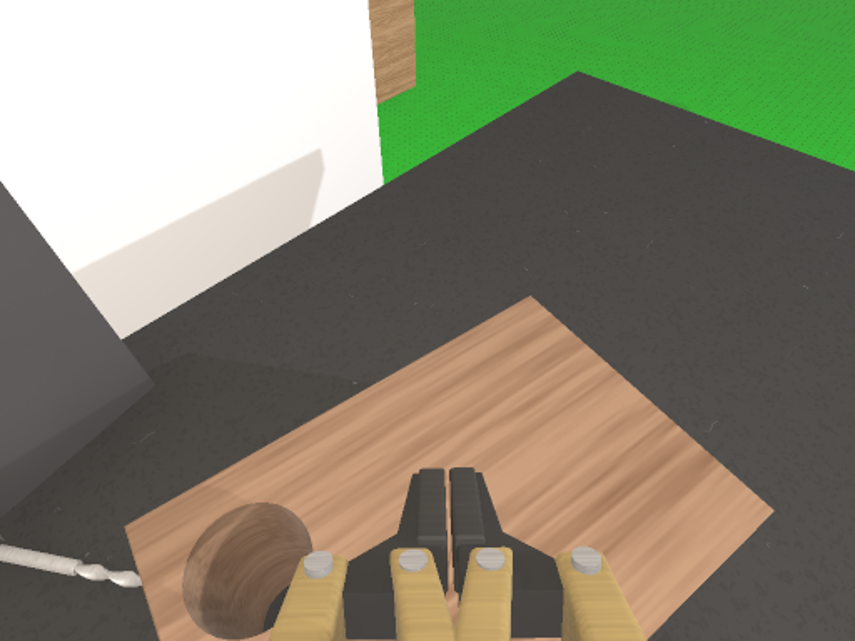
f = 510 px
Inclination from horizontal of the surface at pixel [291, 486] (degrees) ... 0°
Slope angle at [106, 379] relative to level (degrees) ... 90°
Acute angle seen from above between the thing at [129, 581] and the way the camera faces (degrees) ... 79°
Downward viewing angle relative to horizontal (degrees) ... 50°
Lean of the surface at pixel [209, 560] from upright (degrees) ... 0°
